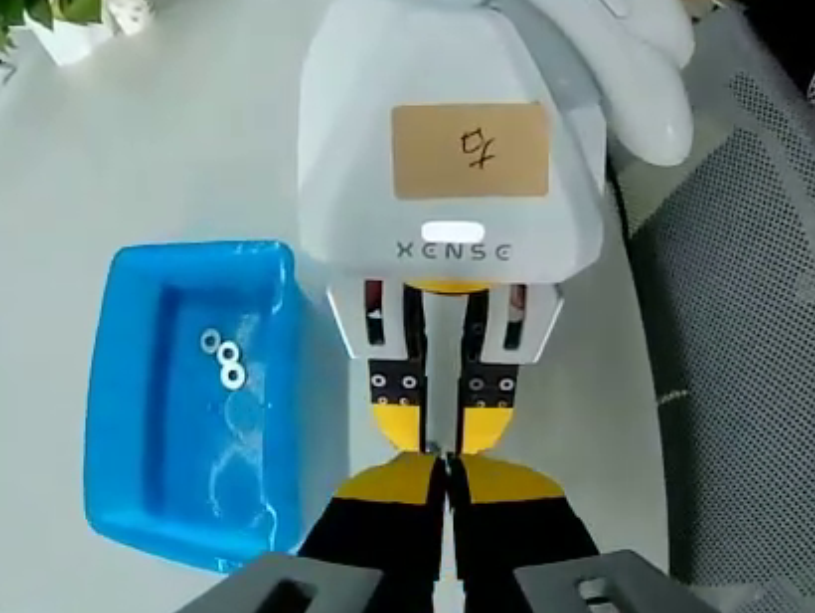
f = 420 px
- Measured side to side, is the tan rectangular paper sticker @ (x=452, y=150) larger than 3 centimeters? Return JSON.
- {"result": false}
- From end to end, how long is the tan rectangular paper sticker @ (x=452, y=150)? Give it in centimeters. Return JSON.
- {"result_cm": 2.5}
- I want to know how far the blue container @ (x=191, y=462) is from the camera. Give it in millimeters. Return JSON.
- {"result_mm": 194}
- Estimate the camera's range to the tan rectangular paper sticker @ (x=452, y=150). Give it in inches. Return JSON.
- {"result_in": 2.6}
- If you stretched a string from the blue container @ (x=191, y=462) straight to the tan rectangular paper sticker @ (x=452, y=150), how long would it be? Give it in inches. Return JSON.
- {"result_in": 9.4}
